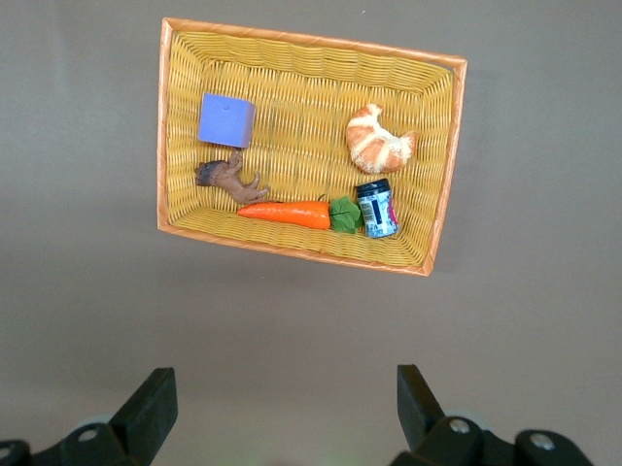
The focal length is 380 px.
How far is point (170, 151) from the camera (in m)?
0.524
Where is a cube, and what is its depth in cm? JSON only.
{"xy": [225, 123], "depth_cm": 50.4}
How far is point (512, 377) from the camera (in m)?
0.601
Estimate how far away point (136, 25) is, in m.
0.548
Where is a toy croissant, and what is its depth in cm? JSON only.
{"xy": [376, 150], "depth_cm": 51.1}
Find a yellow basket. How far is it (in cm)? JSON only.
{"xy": [305, 83], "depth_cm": 54.2}
